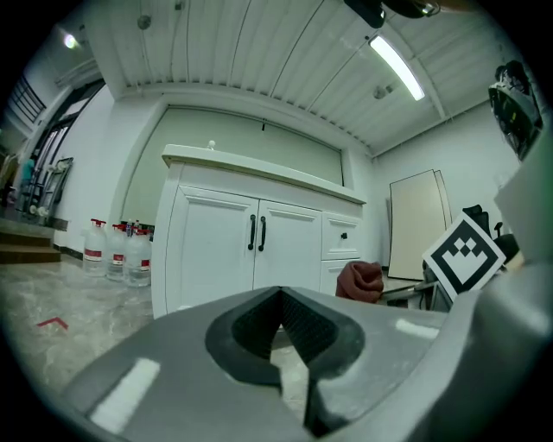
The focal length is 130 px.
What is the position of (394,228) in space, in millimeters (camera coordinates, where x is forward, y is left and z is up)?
(1892, -2125, -127)

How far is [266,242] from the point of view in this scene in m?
0.47

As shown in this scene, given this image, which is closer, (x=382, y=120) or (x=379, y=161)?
(x=382, y=120)

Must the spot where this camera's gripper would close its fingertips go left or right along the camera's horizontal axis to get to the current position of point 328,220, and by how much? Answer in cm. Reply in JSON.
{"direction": "right", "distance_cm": 23.5}

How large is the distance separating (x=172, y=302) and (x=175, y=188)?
377mm

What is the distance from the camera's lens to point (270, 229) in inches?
19.00

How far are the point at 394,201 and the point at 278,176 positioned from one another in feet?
8.61

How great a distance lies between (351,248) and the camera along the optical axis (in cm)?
62.7

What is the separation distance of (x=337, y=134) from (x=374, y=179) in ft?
4.47

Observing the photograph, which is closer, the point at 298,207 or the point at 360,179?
the point at 298,207

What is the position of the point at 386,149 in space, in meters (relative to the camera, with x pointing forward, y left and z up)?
(2.244, -2.515, 1.650)

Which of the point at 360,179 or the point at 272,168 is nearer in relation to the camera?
the point at 272,168

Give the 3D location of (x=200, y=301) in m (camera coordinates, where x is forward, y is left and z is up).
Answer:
(0.350, 0.252, -0.264)

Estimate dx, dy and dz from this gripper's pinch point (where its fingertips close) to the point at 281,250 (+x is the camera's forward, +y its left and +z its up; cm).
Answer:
(37.5, -0.8, -5.8)

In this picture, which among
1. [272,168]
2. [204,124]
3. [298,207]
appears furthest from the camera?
[204,124]

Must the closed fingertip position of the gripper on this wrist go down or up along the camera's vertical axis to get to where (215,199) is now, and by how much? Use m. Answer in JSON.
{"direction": "up", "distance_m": 0.127}

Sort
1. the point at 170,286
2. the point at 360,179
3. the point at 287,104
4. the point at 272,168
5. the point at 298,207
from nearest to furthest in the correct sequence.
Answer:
the point at 170,286
the point at 272,168
the point at 298,207
the point at 287,104
the point at 360,179

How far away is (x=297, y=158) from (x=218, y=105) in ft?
5.38

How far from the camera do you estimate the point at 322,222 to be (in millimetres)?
574

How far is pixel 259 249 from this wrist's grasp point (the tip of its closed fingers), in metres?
0.35

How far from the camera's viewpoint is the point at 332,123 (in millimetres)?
2122

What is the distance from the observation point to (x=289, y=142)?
2067 mm

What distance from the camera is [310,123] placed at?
1999 millimetres

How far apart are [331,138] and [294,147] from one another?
0.89 meters

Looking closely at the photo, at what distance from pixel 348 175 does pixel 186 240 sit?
273.9 centimetres

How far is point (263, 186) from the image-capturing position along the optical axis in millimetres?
493

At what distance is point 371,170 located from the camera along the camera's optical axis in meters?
2.56
